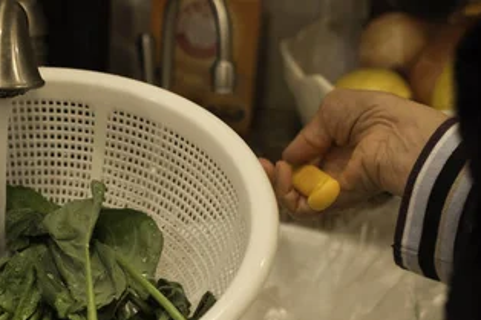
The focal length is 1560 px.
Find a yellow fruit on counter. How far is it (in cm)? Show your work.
Position in the image: (376, 81)
Edges: (342, 77), (408, 86)
Apparent size = sqrt((408 - 342)**2 + (86 - 77)**2) = 67 px
True size ~ 4.6 cm
Distance from the camera = focal length * true size / apparent size = 1560 * 4.6 / 67 = 107.1 cm
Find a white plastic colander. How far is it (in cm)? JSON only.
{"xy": [35, 156], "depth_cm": 92.5}
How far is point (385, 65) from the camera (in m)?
1.104
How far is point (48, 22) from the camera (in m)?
1.155
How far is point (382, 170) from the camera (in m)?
0.874
